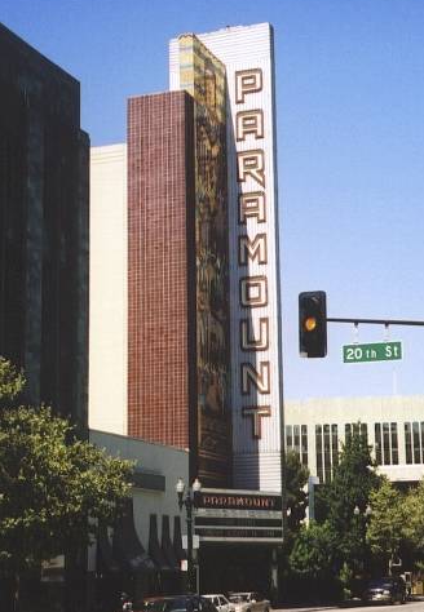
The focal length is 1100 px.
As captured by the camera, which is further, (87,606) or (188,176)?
(188,176)

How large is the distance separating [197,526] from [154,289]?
47.6 ft

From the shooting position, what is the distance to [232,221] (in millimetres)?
72489

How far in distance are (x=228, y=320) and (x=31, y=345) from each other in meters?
24.6

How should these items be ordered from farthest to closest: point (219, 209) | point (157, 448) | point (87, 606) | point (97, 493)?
point (219, 209) > point (157, 448) > point (87, 606) > point (97, 493)

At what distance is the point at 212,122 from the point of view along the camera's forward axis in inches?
2815

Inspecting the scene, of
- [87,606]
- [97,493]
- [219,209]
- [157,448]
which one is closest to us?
[97,493]

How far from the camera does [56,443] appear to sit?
3726 centimetres

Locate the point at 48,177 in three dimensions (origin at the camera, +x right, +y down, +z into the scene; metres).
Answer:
(-7.74, -6.09, 52.04)

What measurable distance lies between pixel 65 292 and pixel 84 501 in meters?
15.6

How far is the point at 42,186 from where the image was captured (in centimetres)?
5101

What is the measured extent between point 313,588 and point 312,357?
5790 cm

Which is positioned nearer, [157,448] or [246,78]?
[157,448]

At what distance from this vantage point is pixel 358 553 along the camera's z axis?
74.3 m

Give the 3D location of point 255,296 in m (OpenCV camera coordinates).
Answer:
(2.82, -0.63, 71.28)

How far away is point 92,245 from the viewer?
69416mm

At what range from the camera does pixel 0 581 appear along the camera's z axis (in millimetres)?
45179

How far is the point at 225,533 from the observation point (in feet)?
212

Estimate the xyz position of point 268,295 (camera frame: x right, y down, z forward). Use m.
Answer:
(3.65, -0.71, 71.08)

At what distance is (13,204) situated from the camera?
48649mm

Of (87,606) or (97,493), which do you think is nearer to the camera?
(97,493)

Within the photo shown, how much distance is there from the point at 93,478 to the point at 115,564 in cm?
1530

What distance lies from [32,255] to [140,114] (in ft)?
74.6
